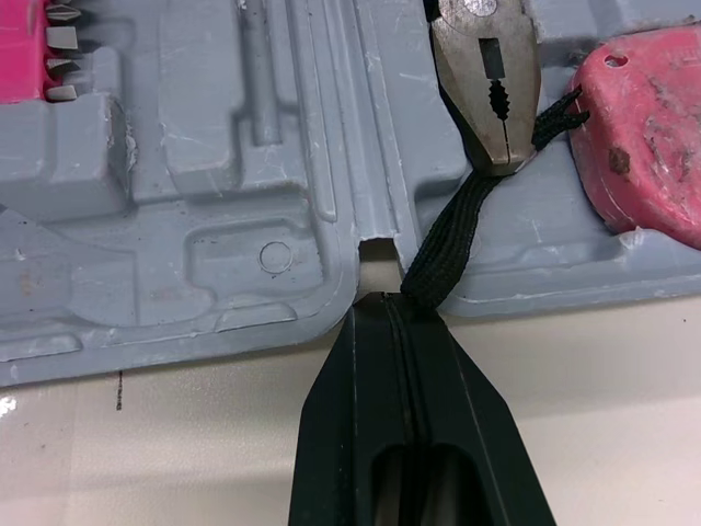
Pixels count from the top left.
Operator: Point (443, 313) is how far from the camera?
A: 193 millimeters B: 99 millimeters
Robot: B
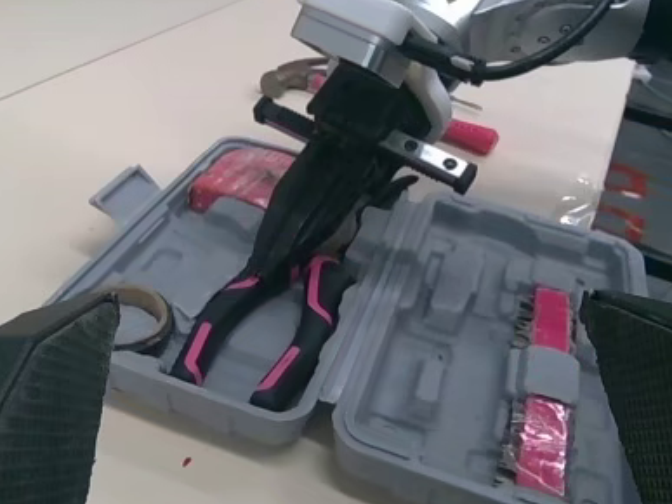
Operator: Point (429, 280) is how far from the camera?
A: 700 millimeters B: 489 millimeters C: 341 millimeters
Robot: C
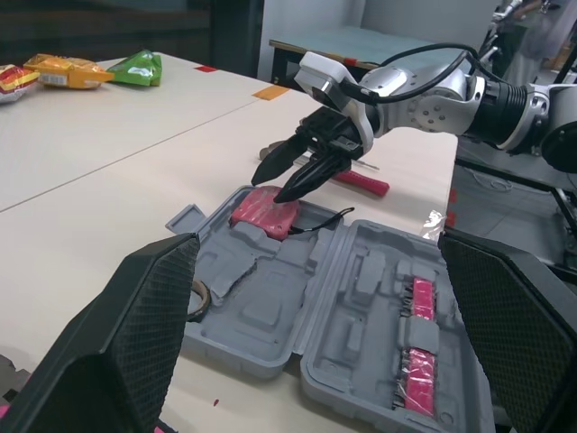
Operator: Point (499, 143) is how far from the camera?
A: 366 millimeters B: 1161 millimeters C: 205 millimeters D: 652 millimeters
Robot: A
